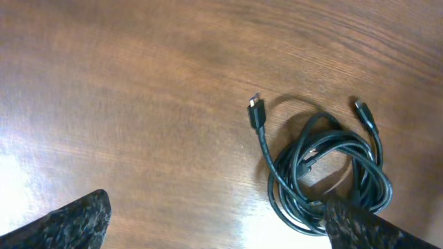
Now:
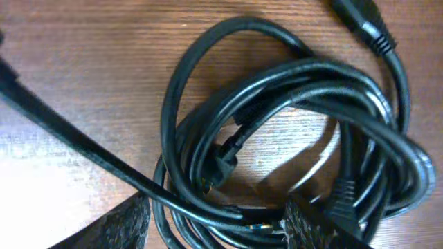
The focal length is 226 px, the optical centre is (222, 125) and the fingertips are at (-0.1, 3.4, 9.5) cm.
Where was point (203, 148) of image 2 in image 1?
[301, 158]
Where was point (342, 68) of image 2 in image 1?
[358, 136]
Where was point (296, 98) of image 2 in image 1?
[340, 145]
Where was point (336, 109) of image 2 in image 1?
[354, 153]
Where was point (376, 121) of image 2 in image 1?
[370, 161]
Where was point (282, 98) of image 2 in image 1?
[335, 144]
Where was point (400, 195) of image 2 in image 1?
[377, 201]
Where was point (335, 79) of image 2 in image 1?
[355, 140]
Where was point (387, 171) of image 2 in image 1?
[371, 188]
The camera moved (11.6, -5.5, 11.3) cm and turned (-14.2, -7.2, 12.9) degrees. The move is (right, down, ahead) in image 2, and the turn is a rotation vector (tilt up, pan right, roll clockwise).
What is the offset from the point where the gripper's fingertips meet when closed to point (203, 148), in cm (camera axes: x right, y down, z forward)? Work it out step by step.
In image 1: (301, 158)
Lens distortion: small
Without the rotation = (301, 158) rotated by (14.2, 7.2, -12.9) degrees = (334, 79)
Disparity in x = 334 - 203 = 131 px
Pixels from centre = 334 - 222 = 112 px
Depth = (focal length * move right - pixels from centre * move ahead) / disparity = (226 * 11.6 - 112 * 11.3) / 131 = (2621.6 - 1265.6) / 131 = 1356 / 131 = 10.4 cm
Right of the camera = (x - centre x) * depth / focal length = (203 - 222) * 10.4 / 226 = -0.9 cm
Down from the camera = (y - centre y) * depth / focal length = (148 - 125) * 10.4 / 226 = 1.1 cm
Offset = (right, down, depth) - fingertips = (-0.9, 1.1, 10.4) - (-0.1, 3.4, 9.5) = (-0.8, -2.3, 0.9) cm
Between the fingers? no
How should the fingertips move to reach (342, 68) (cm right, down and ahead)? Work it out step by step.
In image 1: (358, 136)
Lens distortion: small
Without the rotation = (358, 136) rotated by (14.2, 7.2, -12.9) degrees = (398, 39)
Disparity in x = 398 - 342 = 56 px
Pixels from centre = 398 - 222 = 176 px
Depth = (focal length * move right - pixels from centre * move ahead) / disparity = (226 * 11.6 - 176 * 11.3) / 56 = (2621.6 - 1988.8) / 56 = 632.8 / 56 = 11.3 cm
Right of the camera: about 6.2 cm
Down from the camera: about -2.9 cm
Offset = (right, down, depth) - fingertips = (6.2, -2.9, 11.3) - (-0.1, 3.4, 9.5) = (6.3, -6.3, 1.8) cm
Between the fingers? no
